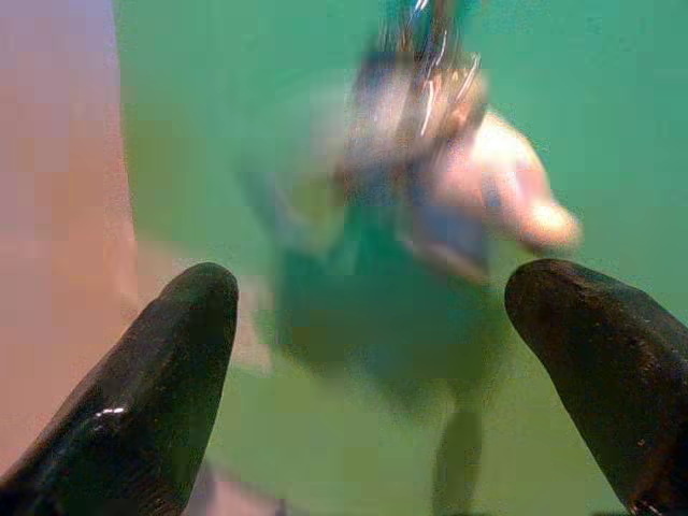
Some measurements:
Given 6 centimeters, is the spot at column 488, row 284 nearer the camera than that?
No.
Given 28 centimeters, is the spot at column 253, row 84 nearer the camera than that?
Yes.
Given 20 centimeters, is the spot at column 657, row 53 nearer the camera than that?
Yes.
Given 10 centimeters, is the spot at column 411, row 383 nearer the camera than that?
No.
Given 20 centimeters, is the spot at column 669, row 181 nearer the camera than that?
Yes.
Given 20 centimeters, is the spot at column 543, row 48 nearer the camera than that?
Yes.
